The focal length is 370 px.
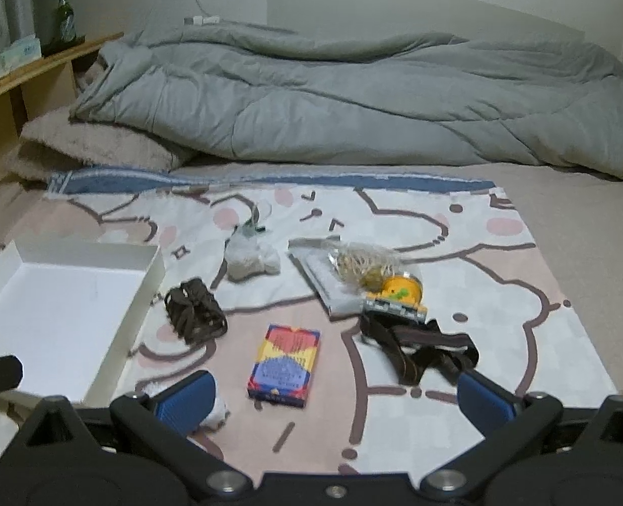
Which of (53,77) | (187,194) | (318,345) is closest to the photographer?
(318,345)

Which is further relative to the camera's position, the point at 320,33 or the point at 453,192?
the point at 320,33

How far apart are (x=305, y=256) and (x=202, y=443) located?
288 mm

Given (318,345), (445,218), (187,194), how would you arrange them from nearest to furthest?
(318,345) < (445,218) < (187,194)

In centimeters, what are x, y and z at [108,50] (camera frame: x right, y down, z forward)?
(-50.7, -50.7, 73.1)

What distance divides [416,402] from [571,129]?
82.7cm

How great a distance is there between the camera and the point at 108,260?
20.82 inches

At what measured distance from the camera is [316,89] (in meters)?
0.839

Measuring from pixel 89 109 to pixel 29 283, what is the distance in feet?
1.364

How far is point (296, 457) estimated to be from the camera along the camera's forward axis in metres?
0.310

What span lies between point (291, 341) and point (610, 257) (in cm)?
58.8

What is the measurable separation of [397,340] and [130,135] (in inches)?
28.85

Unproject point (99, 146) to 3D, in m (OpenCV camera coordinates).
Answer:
(-0.477, -0.245, 0.724)

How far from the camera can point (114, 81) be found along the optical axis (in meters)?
0.695

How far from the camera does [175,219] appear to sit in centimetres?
63.2

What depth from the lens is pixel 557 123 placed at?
751 mm

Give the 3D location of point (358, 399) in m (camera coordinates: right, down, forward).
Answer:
(0.047, 0.148, 0.360)

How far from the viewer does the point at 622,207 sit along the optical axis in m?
0.664

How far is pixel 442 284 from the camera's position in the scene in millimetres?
492

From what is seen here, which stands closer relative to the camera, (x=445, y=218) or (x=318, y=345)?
(x=318, y=345)

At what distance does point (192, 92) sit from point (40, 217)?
43.5 cm

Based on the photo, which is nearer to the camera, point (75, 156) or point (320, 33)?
point (75, 156)

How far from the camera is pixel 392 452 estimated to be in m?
0.308
